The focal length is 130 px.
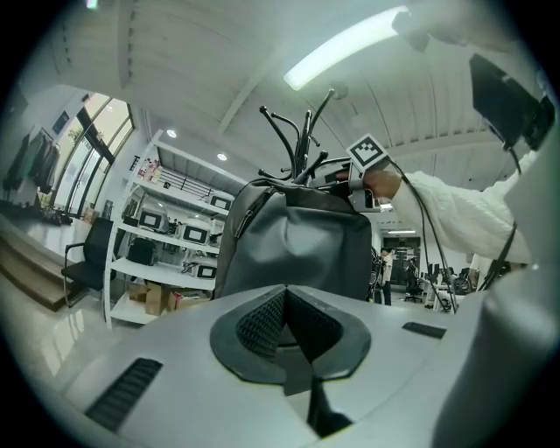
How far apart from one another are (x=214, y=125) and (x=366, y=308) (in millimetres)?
2476

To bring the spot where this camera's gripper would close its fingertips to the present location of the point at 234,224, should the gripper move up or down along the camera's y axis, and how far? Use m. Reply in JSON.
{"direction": "up", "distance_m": 0.053}

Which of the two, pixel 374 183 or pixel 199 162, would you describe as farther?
pixel 199 162

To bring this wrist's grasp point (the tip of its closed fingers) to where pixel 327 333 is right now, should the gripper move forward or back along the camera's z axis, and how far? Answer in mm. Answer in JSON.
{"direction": "back", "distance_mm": 50}

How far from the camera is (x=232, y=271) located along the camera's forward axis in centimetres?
14.5

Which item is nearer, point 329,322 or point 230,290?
point 329,322

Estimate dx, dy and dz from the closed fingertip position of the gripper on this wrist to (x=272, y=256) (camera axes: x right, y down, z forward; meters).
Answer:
(-0.020, -0.014, 0.043)

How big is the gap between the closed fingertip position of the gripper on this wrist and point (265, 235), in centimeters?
7.4

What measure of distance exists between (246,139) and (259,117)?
0.533 m

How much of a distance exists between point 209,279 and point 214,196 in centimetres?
92.0

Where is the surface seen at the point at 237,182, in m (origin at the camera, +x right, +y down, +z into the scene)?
(-0.523, -0.483, 1.447)

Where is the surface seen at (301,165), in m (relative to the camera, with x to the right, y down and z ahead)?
(0.058, -0.179, 0.383)

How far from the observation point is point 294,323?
0.089m

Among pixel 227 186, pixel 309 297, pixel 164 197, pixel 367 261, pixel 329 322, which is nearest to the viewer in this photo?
pixel 329 322

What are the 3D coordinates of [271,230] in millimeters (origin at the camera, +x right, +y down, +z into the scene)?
(-14, 9, 173)

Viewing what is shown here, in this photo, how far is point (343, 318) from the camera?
5.7cm

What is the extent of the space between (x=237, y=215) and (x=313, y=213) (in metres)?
0.130

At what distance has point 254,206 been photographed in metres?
0.172

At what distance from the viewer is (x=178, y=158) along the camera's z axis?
1.084 meters

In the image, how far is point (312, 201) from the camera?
0.792 feet

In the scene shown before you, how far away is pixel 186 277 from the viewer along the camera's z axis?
3.612 ft

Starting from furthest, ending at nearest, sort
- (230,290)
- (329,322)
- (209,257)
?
(209,257) > (230,290) > (329,322)

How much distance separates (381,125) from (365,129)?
0.742 feet

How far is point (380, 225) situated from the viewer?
3.886 metres

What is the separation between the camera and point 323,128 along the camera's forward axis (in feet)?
5.016

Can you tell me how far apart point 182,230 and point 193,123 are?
169.2 cm

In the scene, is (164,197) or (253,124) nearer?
(164,197)
